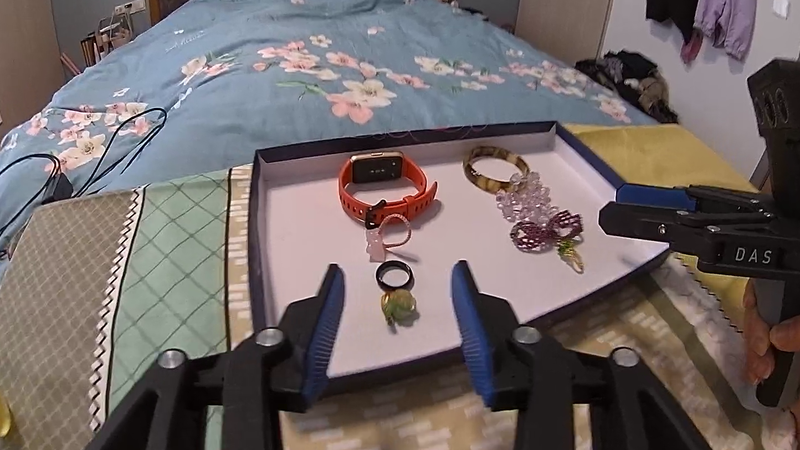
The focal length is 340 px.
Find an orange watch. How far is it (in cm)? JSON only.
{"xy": [373, 166], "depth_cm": 26.5}
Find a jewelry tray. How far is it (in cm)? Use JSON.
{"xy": [299, 226], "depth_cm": 23.3}
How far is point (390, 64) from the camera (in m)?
0.796
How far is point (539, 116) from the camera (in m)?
0.591
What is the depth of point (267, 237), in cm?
22.2
